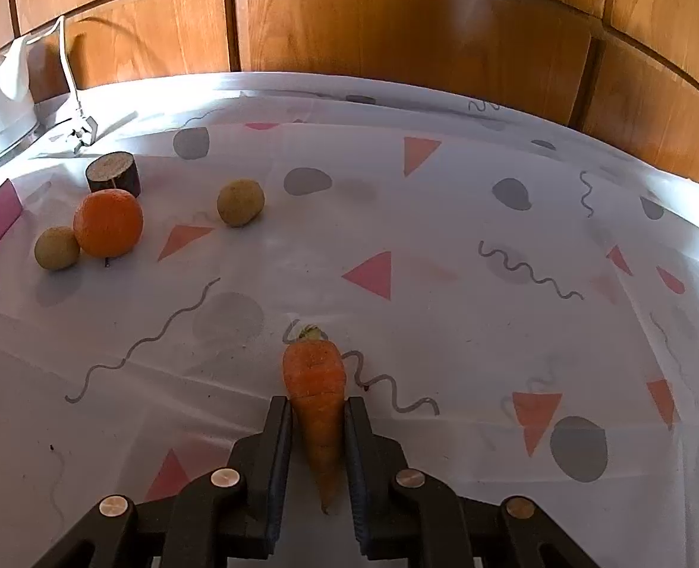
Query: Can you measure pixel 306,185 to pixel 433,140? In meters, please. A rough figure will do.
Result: 0.09 m.
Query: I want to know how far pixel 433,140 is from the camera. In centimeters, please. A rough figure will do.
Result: 23 cm.
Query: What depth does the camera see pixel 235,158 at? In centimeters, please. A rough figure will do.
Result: 23 cm.
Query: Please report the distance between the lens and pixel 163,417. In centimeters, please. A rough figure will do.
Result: 11 cm.
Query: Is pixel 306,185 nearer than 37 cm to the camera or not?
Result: Yes.
